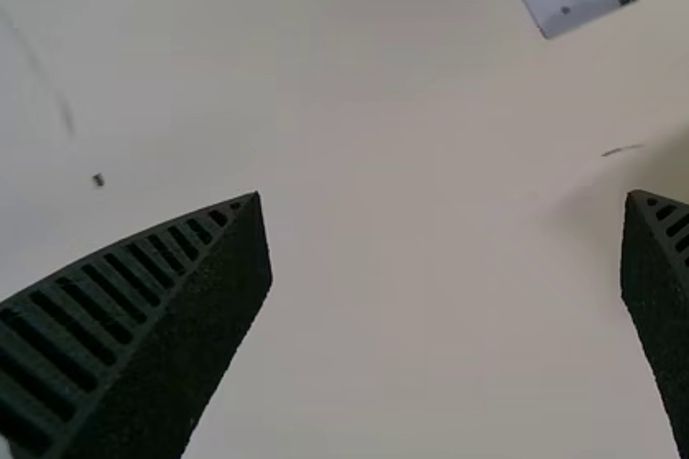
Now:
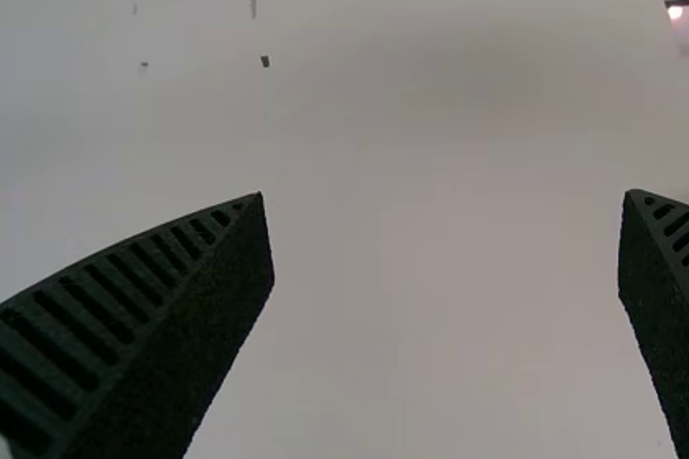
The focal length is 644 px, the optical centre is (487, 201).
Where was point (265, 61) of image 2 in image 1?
[98, 180]
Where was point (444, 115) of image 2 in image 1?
[303, 182]
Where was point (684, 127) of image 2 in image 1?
[564, 118]
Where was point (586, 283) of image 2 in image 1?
[493, 318]
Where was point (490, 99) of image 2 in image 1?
[348, 150]
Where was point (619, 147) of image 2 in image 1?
[497, 161]
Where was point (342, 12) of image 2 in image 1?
[166, 99]
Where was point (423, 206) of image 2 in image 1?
[305, 287]
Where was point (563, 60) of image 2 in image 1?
[416, 81]
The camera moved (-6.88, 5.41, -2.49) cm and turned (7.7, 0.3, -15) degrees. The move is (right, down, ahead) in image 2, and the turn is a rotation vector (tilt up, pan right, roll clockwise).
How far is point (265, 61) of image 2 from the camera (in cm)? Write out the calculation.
In image 1: (98, 180)
Lens distortion: small
With the camera's turn undone = (98, 180) rotated by (-7.7, -0.3, 15) degrees = (103, 165)
Shift in x = 103 − 265 = -162 px
Pixels from centre = 103 − 487 = -384 px
Depth = (focal length × move right − pixels from centre × move ahead) ÷ shift = (644 × (-6.88) − (-384) × (-2.49)) ÷ (-162) = (-4430.72 − 956.16) ÷ (-162) = -5386.88 ÷ (-162) = 33.3 cm
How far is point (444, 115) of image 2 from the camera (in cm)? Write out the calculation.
In image 1: (303, 182)
Lens distortion: small
With the camera's turn undone = (303, 182) rotated by (-7.7, -0.3, 15) degrees = (299, 220)
Shift in x = 299 − 444 = -145 px
Pixels from centre = 299 − 487 = -188 px
Depth = (focal length × move right − pixels from centre × move ahead) ÷ shift = (644 × (-6.88) − (-188) × (-2.49)) ÷ (-145) = (-4430.72 − 468.12) ÷ (-145) = -4898.84 ÷ (-145) = 33.8 cm
